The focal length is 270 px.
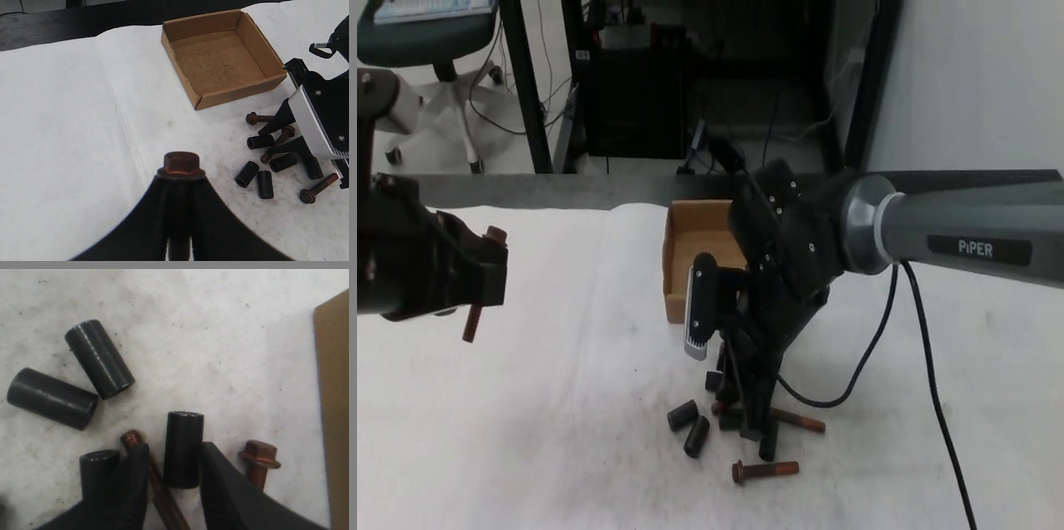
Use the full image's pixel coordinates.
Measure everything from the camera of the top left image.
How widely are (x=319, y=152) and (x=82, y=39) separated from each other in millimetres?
377

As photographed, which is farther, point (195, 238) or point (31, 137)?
point (31, 137)

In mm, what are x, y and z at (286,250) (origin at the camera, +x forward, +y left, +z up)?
(328, -134, -159)

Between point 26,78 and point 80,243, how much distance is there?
9.49 inches

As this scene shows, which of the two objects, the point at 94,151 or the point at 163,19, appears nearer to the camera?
the point at 94,151

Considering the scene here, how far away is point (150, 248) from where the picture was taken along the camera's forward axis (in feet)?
0.21

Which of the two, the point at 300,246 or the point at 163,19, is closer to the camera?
the point at 300,246

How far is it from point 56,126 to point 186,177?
0.30 metres

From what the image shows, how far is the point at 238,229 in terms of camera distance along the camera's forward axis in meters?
0.07

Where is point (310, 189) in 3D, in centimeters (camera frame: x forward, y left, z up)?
(36.9, -18.4, -9.6)

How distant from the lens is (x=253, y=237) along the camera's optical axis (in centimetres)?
7.2

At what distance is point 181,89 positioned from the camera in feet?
1.39

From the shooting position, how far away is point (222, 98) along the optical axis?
40.2 centimetres

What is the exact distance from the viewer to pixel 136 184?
1.110 feet

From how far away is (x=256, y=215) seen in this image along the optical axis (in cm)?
34.3

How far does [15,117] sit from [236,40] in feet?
1.25

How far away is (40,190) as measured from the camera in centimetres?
31.8
